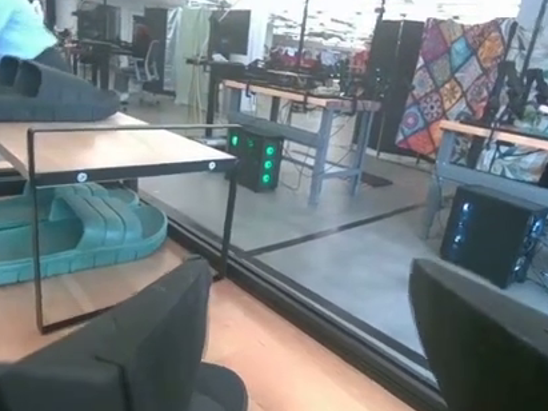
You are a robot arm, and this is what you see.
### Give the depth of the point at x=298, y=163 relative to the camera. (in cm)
Approximately 360.1 cm.

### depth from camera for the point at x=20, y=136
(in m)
The camera is 0.427 m from the point at x=20, y=136.

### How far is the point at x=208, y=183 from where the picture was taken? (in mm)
Roughly 3547 mm from the viewpoint.

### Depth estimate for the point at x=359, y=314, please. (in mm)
It's about 2023 mm away.

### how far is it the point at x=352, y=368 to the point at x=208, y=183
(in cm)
Approximately 323.5 cm.

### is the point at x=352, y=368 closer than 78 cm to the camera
Yes.

